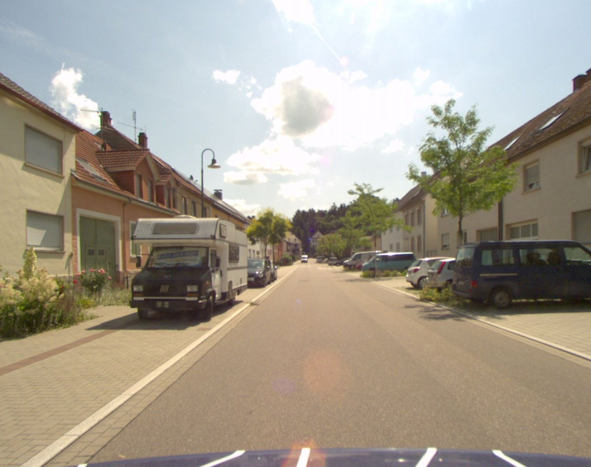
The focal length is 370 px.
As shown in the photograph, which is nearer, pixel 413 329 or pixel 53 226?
pixel 413 329

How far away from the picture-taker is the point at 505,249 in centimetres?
1037

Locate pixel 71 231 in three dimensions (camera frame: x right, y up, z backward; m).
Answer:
(-8.68, 0.03, -14.77)

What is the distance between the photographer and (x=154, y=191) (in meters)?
22.3

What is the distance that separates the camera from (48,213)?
44.7 ft

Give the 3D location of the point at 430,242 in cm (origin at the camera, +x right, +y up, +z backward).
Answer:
(1364, -100, -3720)

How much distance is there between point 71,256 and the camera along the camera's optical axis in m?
14.6

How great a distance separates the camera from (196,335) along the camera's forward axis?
27.2 feet

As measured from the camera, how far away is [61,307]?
29.3 feet

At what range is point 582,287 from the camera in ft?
32.8

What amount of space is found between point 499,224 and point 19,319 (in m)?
24.0

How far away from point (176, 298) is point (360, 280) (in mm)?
18165

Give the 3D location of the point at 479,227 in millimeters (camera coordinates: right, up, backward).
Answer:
(12861, 319, -25660)

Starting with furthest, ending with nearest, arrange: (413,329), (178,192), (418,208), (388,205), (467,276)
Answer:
(418,208), (388,205), (178,192), (467,276), (413,329)

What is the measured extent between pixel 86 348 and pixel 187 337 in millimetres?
1920

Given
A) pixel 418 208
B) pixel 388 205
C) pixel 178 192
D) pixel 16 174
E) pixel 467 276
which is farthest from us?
pixel 418 208

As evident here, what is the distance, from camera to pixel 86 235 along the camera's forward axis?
51.8 feet

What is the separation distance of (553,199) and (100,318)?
65.6ft

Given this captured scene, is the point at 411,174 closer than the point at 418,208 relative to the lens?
Yes

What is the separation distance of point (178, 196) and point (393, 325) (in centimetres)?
2092

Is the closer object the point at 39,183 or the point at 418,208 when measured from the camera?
the point at 39,183

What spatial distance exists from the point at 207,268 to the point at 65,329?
3.67 metres

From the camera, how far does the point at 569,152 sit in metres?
17.0
